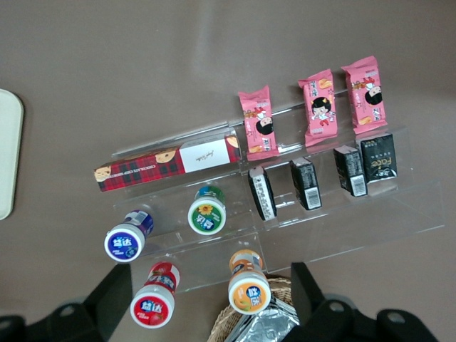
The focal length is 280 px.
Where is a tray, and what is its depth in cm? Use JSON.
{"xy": [7, 152], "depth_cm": 53.7}
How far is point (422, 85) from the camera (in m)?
0.52
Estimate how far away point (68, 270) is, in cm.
59.0
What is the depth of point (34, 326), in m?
0.10
